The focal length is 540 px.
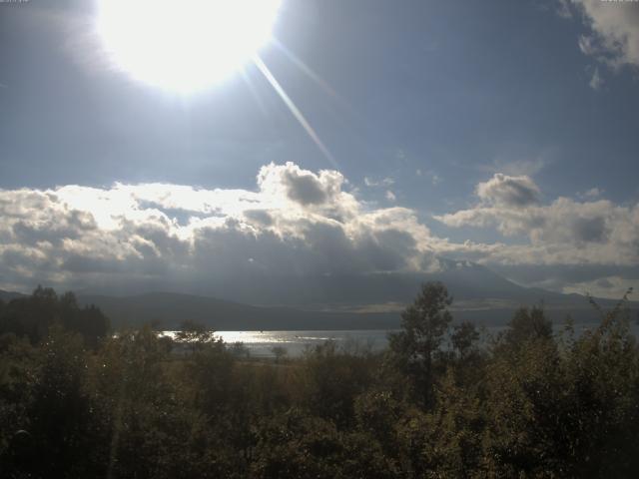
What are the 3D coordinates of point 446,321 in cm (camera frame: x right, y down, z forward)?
(1083, 701, 4597)

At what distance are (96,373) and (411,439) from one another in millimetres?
15517

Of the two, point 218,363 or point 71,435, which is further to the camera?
point 218,363

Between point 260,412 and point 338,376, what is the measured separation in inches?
580

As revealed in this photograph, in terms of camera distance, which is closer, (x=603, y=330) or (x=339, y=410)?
(x=603, y=330)

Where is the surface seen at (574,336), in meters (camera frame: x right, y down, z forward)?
(6.85, 2.61, 14.51)

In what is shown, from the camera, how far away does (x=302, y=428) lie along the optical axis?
20.1 meters

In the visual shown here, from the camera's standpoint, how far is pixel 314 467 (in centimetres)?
1566

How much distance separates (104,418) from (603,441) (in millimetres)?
14724

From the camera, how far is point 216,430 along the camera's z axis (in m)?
24.4

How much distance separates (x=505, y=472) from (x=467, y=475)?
4.57 ft

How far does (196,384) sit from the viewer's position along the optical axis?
39062 millimetres

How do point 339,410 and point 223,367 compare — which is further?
point 223,367

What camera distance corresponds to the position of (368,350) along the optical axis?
54.0 metres

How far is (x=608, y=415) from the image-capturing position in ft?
35.4

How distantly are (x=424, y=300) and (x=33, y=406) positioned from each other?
111 feet

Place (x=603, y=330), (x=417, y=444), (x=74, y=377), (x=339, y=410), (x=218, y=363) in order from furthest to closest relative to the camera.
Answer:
(x=218, y=363) → (x=339, y=410) → (x=74, y=377) → (x=417, y=444) → (x=603, y=330)

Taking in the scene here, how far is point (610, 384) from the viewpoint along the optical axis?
36.4 ft

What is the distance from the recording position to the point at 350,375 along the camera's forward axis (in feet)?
135

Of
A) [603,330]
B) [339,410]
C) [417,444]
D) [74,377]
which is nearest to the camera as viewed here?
[603,330]

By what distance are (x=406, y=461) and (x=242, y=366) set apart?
36266 mm

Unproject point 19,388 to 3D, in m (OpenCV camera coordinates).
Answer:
(-10.89, 5.42, 19.62)

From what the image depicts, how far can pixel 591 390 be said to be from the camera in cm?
1130
